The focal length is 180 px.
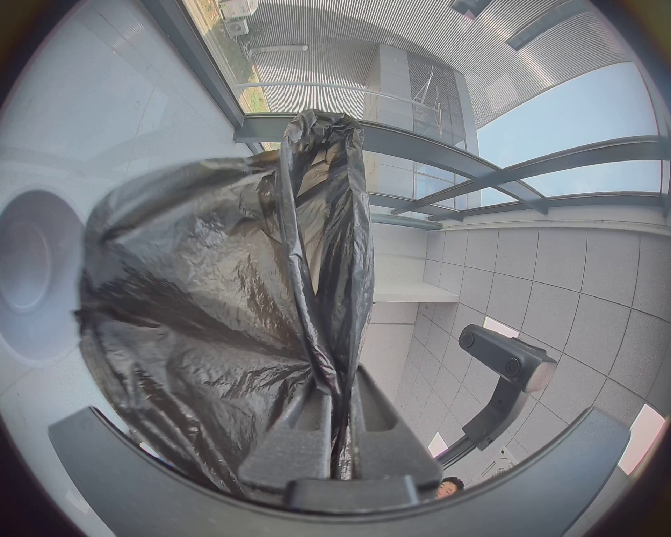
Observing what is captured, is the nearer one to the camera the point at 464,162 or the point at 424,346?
the point at 464,162

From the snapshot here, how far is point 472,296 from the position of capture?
253.9 cm

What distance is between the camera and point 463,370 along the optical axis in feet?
8.15

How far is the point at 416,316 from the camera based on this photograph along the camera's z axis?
4204mm

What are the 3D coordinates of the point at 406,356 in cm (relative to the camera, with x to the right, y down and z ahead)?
(190.9, 229.6, 432.8)

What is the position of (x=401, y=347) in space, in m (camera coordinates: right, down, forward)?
(1.708, 1.986, 4.279)

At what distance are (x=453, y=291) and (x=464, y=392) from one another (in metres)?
1.84

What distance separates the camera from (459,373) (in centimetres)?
257.6

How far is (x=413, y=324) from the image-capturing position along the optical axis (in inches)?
166.40

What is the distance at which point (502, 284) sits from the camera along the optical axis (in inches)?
78.59

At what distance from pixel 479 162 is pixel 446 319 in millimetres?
2947

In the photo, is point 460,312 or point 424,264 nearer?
point 460,312

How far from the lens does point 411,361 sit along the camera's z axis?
407.5 cm

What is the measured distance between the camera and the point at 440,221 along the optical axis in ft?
11.29

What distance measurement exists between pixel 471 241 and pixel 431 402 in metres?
3.34

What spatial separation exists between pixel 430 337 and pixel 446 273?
56.20 inches

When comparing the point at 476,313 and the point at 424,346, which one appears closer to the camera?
the point at 476,313

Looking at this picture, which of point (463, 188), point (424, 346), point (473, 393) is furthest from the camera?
point (424, 346)

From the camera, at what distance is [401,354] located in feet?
14.13

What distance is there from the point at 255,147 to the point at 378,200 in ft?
5.81

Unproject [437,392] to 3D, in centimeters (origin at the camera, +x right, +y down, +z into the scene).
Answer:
(210.0, 250.8, 299.0)

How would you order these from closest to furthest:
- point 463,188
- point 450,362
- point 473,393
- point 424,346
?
point 463,188 < point 473,393 < point 450,362 < point 424,346

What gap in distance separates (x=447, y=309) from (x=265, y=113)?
3.88 meters
